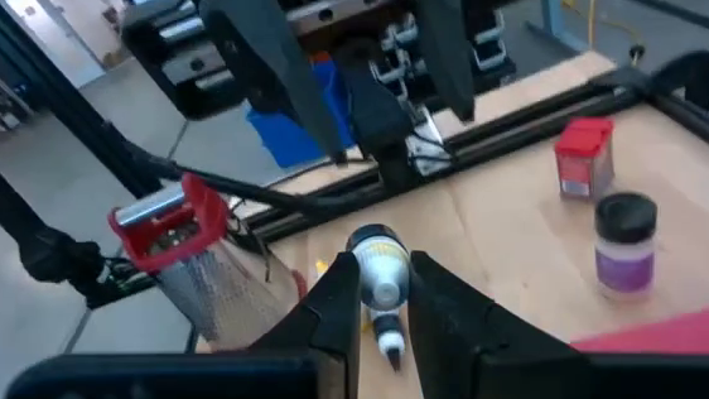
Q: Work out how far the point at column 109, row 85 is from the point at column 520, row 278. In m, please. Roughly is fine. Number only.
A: 5.98
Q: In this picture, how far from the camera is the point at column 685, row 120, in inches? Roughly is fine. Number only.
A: 21
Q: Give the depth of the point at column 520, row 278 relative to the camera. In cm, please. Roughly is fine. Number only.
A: 47
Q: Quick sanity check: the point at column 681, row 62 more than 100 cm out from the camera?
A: no
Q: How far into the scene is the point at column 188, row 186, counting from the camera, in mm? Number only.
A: 433
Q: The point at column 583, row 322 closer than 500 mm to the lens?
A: yes
